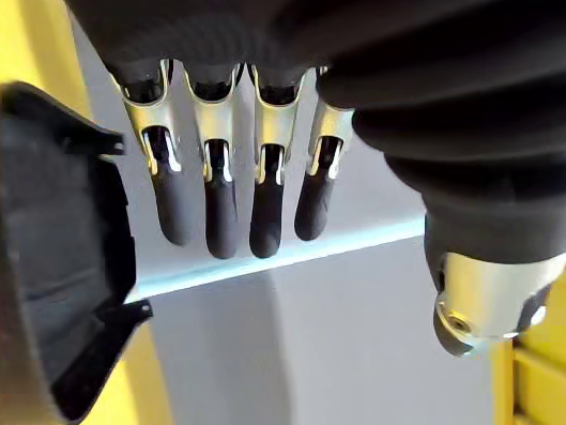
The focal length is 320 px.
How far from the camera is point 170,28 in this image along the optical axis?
0.072m

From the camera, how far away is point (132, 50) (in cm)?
7.9

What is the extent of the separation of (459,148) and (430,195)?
0.020m

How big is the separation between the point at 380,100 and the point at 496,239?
0.049 meters

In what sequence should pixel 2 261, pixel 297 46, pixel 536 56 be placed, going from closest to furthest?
pixel 536 56 → pixel 297 46 → pixel 2 261

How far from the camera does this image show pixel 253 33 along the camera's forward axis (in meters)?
0.071

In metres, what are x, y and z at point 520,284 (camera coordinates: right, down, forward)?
(0.071, 0.022, 0.097)

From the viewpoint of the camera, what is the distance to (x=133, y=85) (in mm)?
105

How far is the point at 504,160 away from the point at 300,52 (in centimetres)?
4.7

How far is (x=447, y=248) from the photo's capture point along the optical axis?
0.333ft

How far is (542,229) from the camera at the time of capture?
7.5 centimetres

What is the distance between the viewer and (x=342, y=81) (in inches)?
2.77

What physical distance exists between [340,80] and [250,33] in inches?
0.87

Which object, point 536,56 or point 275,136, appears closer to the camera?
point 536,56

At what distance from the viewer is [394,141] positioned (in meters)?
0.074

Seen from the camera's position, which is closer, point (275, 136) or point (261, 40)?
point (261, 40)

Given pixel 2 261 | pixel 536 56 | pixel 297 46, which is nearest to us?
pixel 536 56

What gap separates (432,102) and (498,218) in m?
0.035

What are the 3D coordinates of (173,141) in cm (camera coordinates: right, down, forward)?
(-4.5, -2.9, 13.4)

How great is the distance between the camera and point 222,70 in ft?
0.340

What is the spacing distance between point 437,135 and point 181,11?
0.191 feet

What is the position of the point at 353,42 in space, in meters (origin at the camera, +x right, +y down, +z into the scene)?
(0.014, -0.033, 0.063)

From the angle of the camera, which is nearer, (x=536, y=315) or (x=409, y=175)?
(x=409, y=175)
